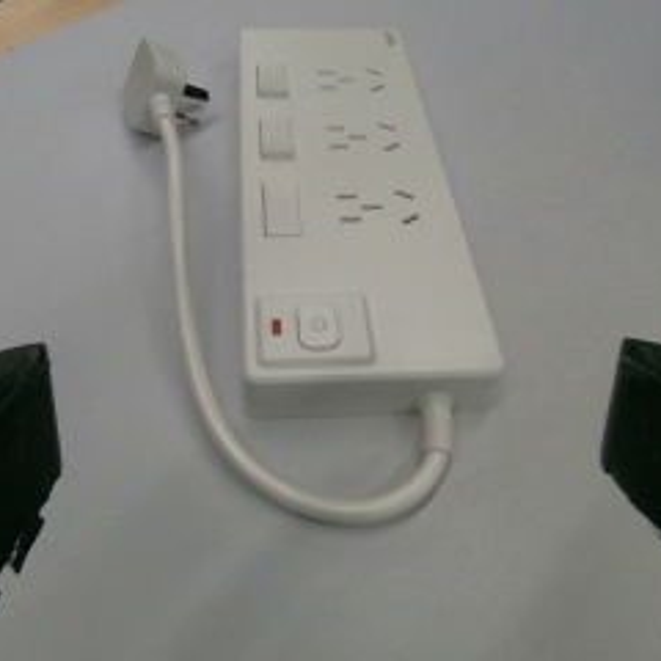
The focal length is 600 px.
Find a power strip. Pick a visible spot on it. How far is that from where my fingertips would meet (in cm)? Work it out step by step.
Where the fingertips would meet: pixel (318, 370), depth ≈ 11.4 cm
Power strip: pixel (367, 318), depth ≈ 20.4 cm
Forward = object depth - fingertip depth = 20.4 - 11.4 = 9.0 cm
Right of the fingertips ≈ 2.4 cm
Down from the fingertips ≈ -1.2 cm
Total distance = sqrt(forward^2 + right^2 + down^2) = sqrt(9.0^2 + 2.4^2 + (-1.2)^2) = 9.4 cm
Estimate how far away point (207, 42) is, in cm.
34.9
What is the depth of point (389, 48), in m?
0.302
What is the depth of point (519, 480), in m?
0.198
